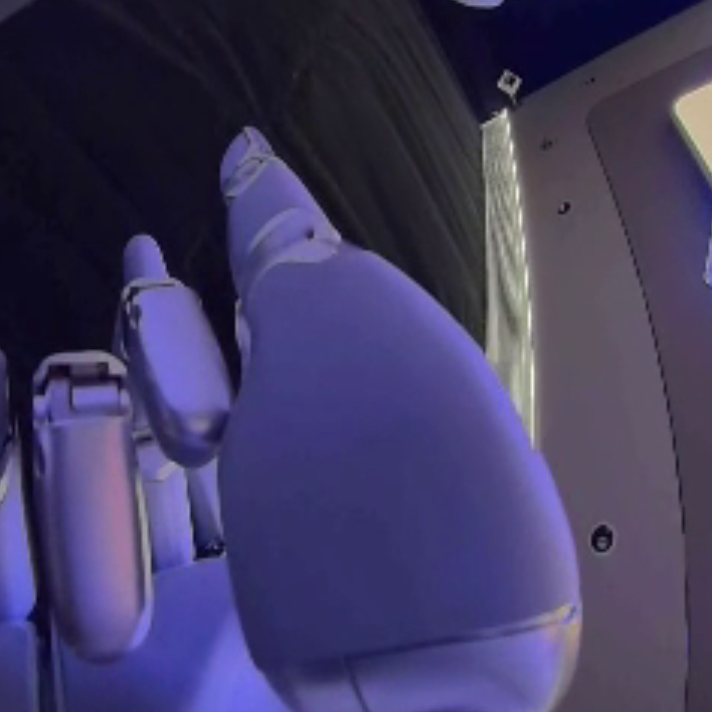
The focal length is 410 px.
From the camera's point of view, is the point at (x=562, y=460) or the point at (x=607, y=242) farther away?
Answer:
The point at (x=607, y=242)
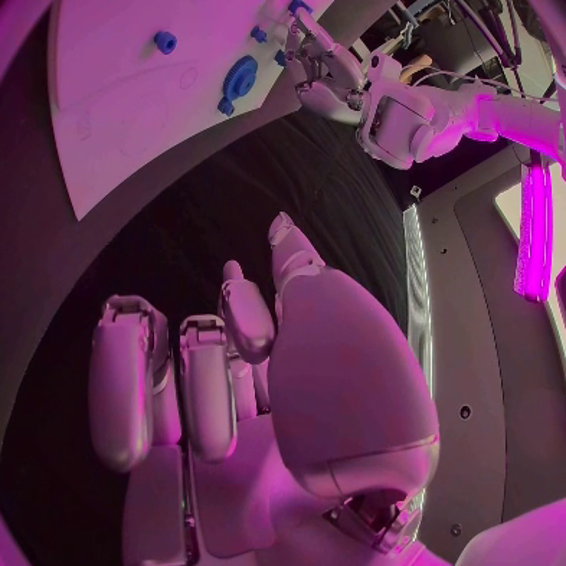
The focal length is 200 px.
From the camera's point of view, is the point at (x=401, y=186) or the point at (x=215, y=136) farther away?
Answer:
The point at (x=401, y=186)
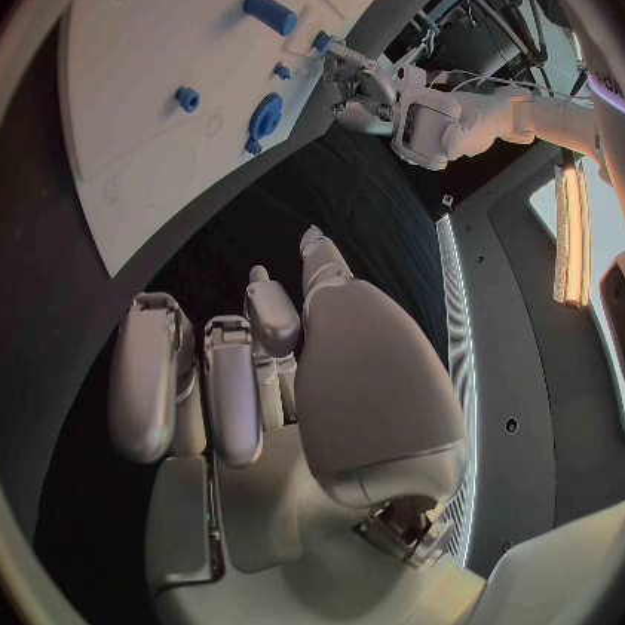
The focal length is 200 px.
From the camera's point of view, is the point at (x=431, y=181) or the point at (x=379, y=162) farther away?
Answer:
The point at (x=431, y=181)
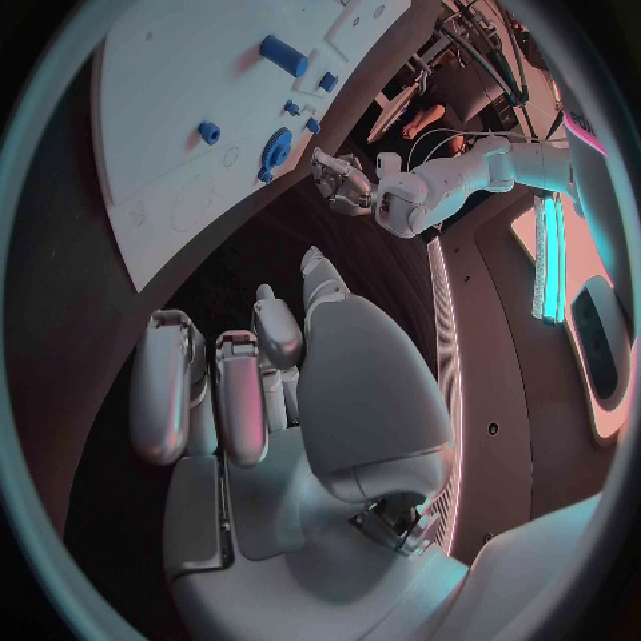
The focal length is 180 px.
From the camera's point of view, is the point at (x=249, y=170) or the point at (x=297, y=152) farther away?
Answer:
The point at (x=297, y=152)
